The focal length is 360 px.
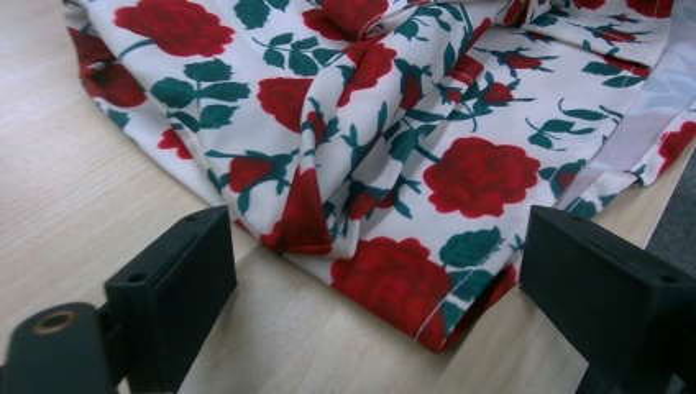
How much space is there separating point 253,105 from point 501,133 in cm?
9.1

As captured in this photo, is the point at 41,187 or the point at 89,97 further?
the point at 89,97

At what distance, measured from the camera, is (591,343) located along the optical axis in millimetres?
67

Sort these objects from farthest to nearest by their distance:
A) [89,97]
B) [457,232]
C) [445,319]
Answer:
[89,97] > [457,232] > [445,319]

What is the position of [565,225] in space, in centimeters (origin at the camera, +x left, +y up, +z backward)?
(-4.6, -0.6, -7.5)

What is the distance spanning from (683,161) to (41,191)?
22.7 cm

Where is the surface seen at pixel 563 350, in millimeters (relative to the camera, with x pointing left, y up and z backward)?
(-56, -40, -91)

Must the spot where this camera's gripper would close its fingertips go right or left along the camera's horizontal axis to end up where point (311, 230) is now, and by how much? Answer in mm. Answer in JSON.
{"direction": "left", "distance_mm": 19}

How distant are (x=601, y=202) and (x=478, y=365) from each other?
0.070 m

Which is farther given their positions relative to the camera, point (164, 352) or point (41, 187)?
point (41, 187)

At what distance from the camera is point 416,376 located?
87 mm

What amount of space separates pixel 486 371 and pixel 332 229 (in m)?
0.053

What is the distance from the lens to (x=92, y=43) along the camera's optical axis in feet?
0.475

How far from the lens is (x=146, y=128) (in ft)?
0.418

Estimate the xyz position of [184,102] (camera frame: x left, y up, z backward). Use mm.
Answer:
(53, 31, -115)

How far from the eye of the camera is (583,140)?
0.133 metres

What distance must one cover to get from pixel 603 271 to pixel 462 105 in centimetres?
9.4

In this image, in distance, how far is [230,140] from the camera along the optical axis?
0.110m

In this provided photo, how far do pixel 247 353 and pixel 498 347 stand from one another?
6.4 cm

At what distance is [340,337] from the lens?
92 mm

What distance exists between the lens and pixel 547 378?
88mm

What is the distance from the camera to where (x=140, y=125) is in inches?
5.06

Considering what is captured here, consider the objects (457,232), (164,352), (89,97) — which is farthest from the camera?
(89,97)

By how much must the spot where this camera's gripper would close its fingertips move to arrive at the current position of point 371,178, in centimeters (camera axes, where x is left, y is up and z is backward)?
(0.2, 1.4, -0.2)

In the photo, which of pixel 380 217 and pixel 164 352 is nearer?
pixel 164 352

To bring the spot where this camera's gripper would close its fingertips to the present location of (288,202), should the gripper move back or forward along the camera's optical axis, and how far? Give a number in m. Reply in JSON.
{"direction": "back", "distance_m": 0.029}

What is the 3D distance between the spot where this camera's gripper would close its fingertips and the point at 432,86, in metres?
0.055
